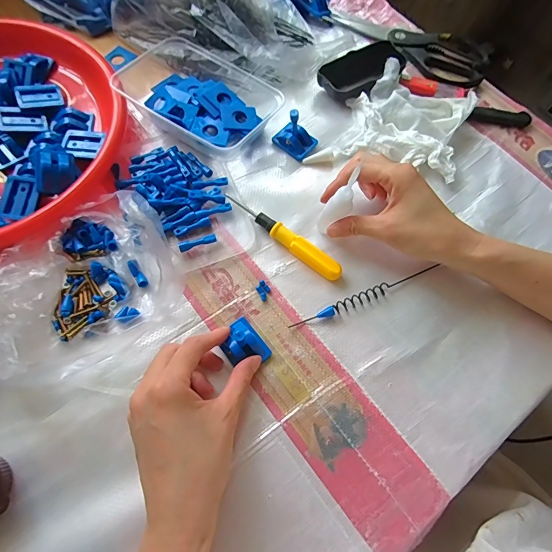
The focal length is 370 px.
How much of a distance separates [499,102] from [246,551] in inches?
22.32

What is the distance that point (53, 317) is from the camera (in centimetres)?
33.0

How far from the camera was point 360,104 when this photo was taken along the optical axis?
0.437m

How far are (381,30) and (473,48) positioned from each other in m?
0.131

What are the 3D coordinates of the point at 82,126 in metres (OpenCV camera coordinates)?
(-0.216, -0.167, 0.410)

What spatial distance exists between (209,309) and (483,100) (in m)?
0.442

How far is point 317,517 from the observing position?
28.4 cm

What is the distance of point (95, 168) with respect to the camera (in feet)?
1.243

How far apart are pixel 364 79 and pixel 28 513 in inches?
22.87

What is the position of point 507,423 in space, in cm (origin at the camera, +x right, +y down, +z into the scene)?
(20.2, 12.8, 32.0)

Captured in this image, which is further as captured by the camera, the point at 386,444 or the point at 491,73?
the point at 491,73

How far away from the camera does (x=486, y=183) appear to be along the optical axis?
0.420 meters

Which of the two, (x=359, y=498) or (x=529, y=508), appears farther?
(x=529, y=508)

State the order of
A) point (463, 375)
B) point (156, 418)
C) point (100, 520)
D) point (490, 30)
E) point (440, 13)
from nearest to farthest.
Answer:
1. point (156, 418)
2. point (100, 520)
3. point (463, 375)
4. point (440, 13)
5. point (490, 30)

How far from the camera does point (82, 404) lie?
0.311 m

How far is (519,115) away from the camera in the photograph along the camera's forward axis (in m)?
0.453

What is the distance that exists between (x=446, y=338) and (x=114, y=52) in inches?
20.53

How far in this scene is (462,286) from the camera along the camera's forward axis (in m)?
0.366

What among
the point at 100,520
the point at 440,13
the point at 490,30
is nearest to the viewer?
the point at 100,520

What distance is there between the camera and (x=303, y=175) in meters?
0.412

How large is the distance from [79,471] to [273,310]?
0.675ft

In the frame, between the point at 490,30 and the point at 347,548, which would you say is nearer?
the point at 347,548

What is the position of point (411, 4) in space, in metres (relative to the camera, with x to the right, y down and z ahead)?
(0.425, -0.852, 1.153)
